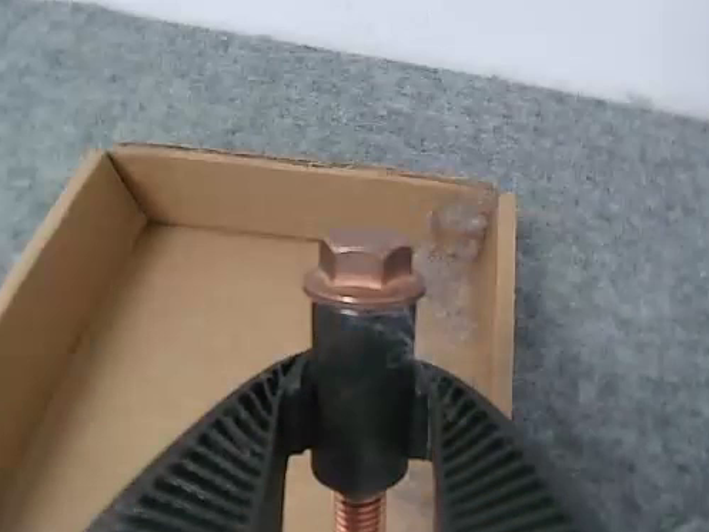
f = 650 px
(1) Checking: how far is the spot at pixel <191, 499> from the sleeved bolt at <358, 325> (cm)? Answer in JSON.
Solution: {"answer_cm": 3.8}
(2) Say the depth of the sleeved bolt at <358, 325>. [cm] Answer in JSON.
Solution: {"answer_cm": 11.1}
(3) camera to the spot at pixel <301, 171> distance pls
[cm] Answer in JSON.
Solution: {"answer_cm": 26.5}
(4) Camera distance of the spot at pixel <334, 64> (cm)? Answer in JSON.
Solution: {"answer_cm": 38.6}
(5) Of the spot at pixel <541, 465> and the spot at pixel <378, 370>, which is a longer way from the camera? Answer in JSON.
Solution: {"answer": "spot at pixel <378, 370>"}
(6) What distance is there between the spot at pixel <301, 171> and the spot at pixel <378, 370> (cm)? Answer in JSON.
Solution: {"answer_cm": 16.4}
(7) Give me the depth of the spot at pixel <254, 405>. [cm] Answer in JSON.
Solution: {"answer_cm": 11.0}
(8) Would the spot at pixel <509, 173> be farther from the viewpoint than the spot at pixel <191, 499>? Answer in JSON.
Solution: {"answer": true}
